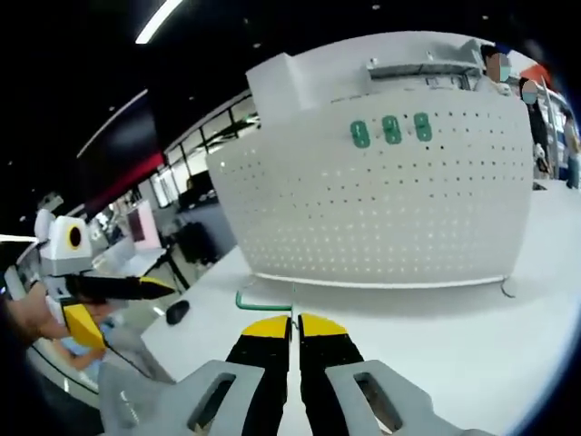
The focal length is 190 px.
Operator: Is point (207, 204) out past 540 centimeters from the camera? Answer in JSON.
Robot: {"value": false}
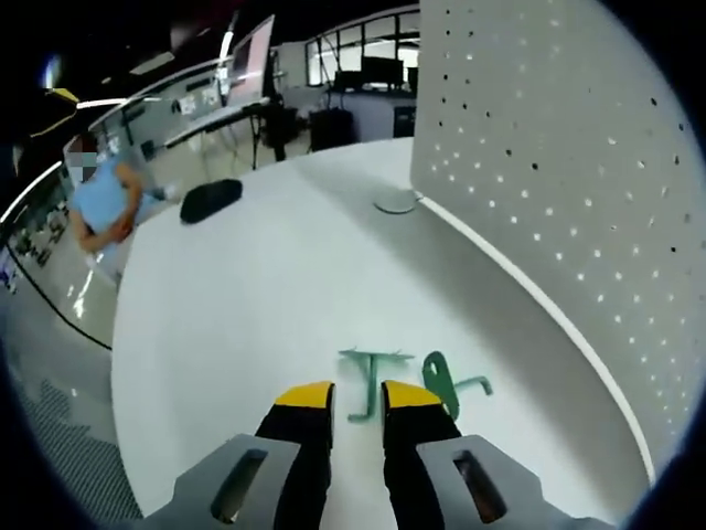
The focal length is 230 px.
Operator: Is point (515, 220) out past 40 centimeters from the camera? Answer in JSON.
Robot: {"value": false}
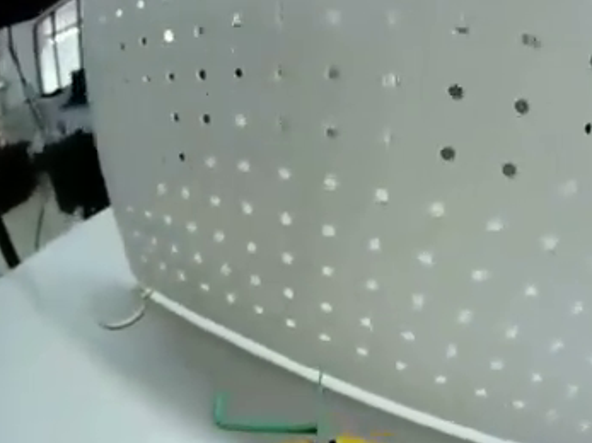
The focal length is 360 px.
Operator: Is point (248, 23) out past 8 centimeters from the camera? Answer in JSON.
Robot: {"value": true}
